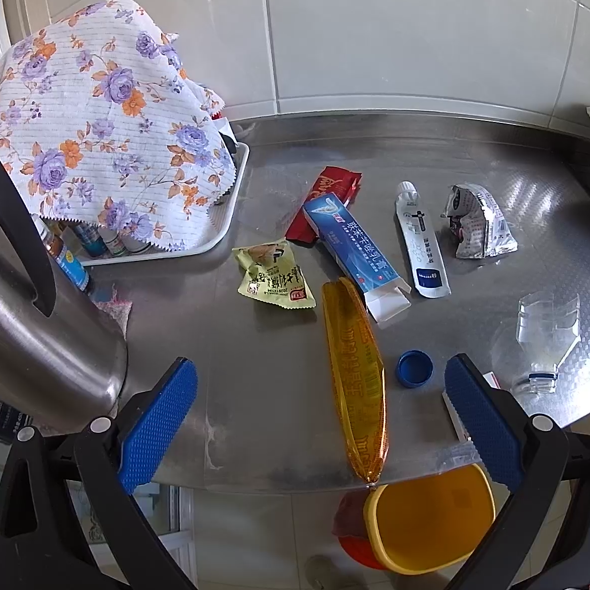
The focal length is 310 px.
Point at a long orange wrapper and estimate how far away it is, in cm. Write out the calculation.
Position in the image: (357, 379)
Opposite edges: (331, 383), (385, 377)
Size in pixels = sqrt((385 - 331)**2 + (383 - 377)**2) = 54 px
Physical size ~ 4.3 cm
Depth = focal length * physical size / size in pixels = 310 * 4.3 / 54 = 24.7 cm
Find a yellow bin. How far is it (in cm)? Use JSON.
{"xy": [429, 519], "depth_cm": 48.5}
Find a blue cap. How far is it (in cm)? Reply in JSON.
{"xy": [415, 369], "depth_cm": 24.8}
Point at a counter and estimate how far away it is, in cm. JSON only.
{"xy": [273, 343], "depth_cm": 27.6}
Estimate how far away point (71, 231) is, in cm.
30.0
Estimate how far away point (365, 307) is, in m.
0.278
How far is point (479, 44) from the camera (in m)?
0.371
